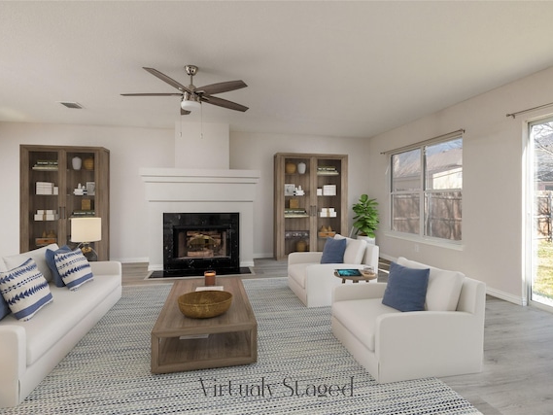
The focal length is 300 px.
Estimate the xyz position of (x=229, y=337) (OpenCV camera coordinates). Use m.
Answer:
(-0.40, 1.11, 2.57)

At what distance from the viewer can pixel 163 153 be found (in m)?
6.17

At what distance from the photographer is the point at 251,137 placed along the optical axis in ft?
21.3

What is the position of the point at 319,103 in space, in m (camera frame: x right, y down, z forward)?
(0.65, -1.58, 4.58)

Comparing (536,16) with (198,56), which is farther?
(198,56)

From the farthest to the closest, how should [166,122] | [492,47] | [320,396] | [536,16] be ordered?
1. [166,122]
2. [492,47]
3. [536,16]
4. [320,396]

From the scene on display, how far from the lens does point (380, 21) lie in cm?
246

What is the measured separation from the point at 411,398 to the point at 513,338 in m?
1.59

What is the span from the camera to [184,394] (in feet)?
6.35

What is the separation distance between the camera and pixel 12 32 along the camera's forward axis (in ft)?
8.59

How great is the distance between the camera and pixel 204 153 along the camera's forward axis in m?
5.67

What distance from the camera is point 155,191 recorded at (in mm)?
5337

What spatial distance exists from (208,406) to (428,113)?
17.2ft

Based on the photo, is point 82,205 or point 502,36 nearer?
point 502,36

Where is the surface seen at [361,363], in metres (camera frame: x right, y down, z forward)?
(0.64, 1.17, 2.27)

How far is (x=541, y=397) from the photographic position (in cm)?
195

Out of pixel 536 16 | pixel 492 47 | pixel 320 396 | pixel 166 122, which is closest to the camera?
pixel 320 396

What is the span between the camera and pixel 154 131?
613 cm

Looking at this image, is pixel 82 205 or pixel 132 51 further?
pixel 82 205

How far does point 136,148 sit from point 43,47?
3262mm

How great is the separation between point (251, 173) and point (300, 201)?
1.54m

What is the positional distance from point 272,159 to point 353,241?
3.22 meters

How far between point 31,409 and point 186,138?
456cm
